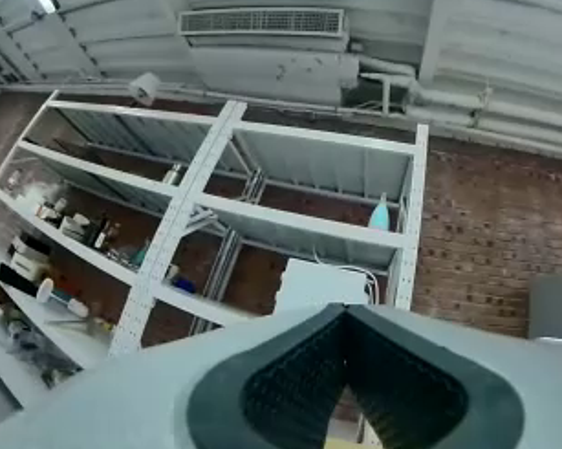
Depth check: which is nearer the camera, the surface at (365,118) or the surface at (443,248)? surface at (443,248)
depth of the surface at (526,85)
Give it in meters. Round it. Digits only. 1.3
Say the depth of the surface at (308,211). Give it in meters. Round it. Digits only. 1.8
Camera-to-surface at (507,231) range, in meters? Round it. Digits only. 1.4
Measure how far the surface at (507,231) and the surface at (198,222) are from each other. Give it in meters. Round it. Digits only. 1.8
The surface at (341,10) is how far from the camera, in meters? Round it. Digits only. 1.3
